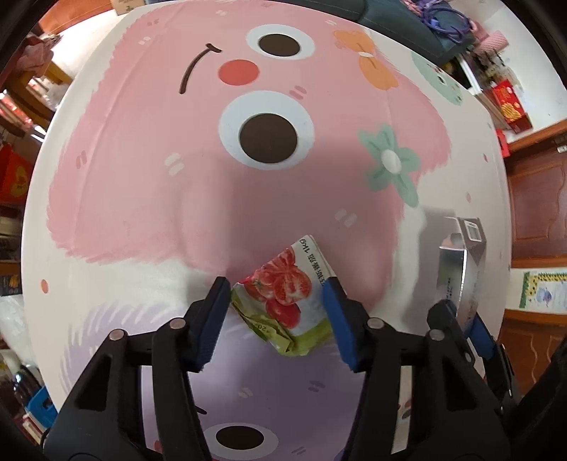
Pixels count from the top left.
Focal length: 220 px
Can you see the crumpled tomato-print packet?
yes
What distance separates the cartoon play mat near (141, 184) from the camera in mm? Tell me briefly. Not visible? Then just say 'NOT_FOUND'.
The cartoon play mat near (141, 184) has a depth from the camera of 135 mm.
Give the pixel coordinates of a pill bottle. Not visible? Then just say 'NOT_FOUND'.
NOT_FOUND
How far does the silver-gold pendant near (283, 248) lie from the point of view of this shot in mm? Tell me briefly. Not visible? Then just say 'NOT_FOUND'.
NOT_FOUND
